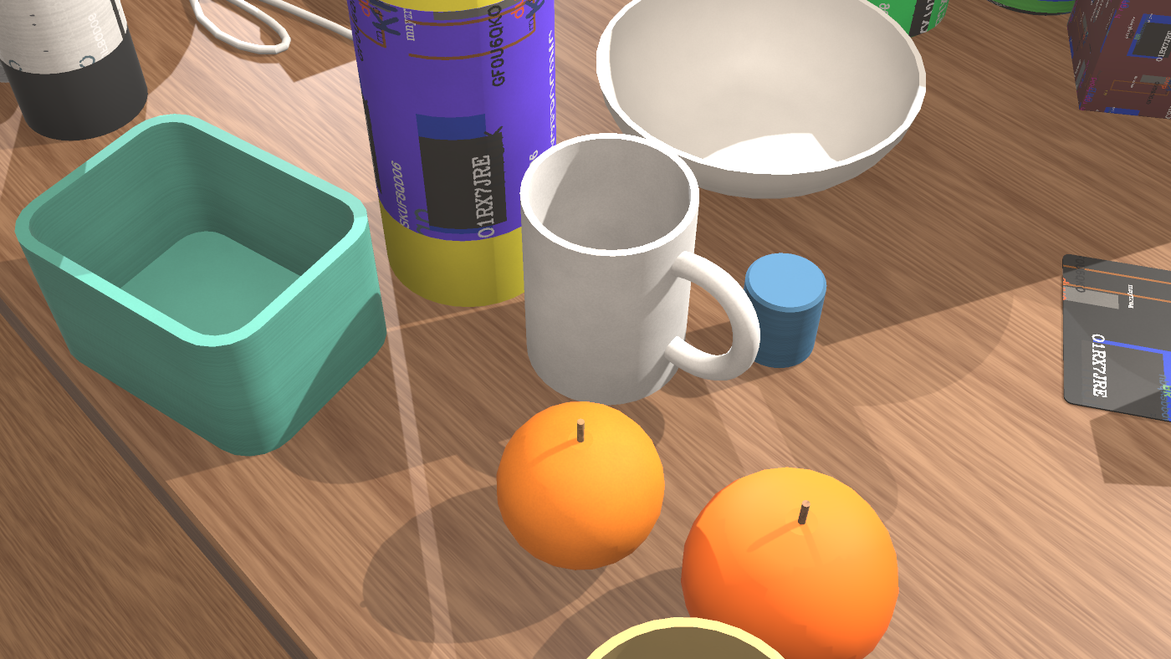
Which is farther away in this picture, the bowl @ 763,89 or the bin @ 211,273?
the bowl
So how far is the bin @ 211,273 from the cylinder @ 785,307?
10 inches
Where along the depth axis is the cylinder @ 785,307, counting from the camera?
20 inches
